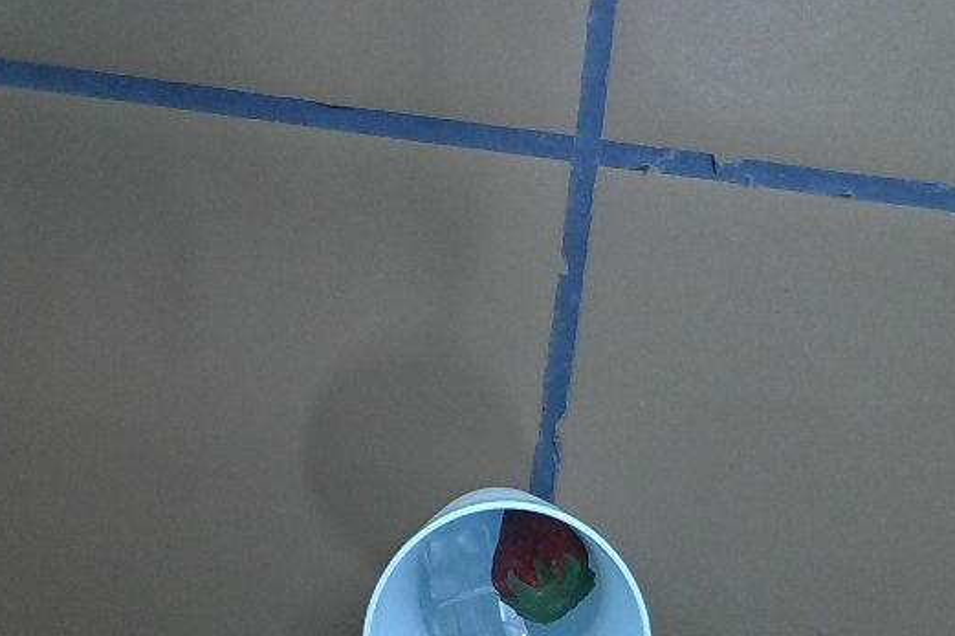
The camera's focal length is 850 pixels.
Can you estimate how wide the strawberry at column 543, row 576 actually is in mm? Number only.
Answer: 37
